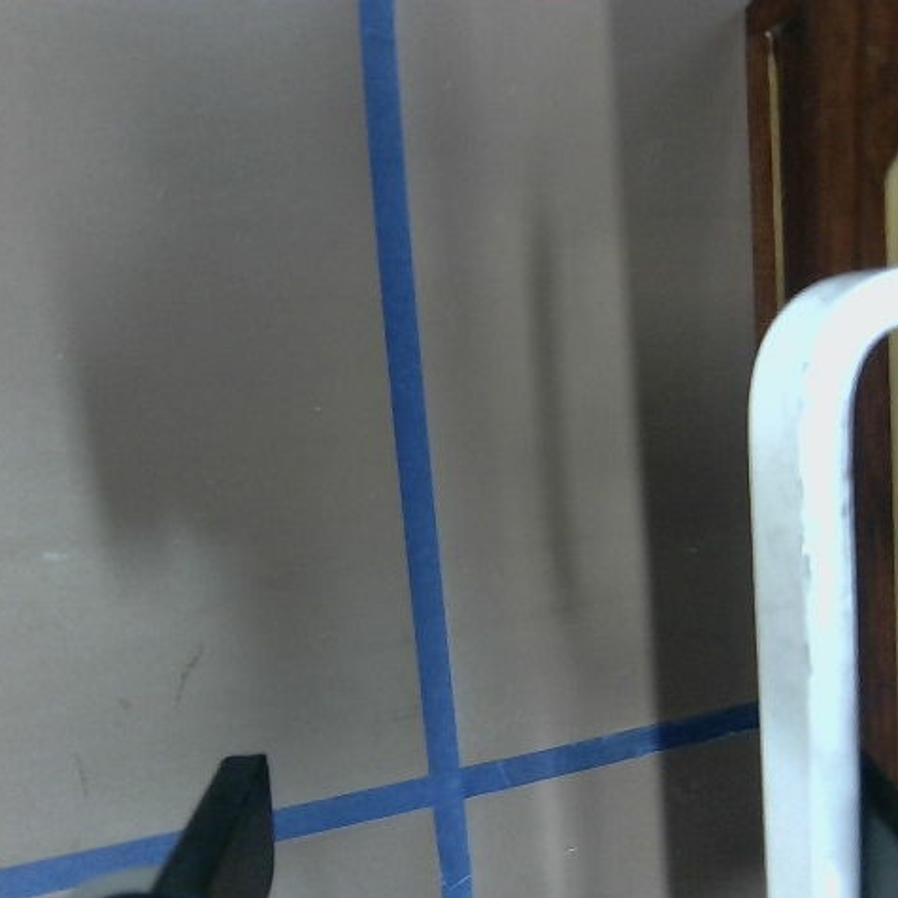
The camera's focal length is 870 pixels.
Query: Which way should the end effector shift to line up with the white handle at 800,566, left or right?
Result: Right
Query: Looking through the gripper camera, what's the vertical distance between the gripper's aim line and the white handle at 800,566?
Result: Up by 1.7 in
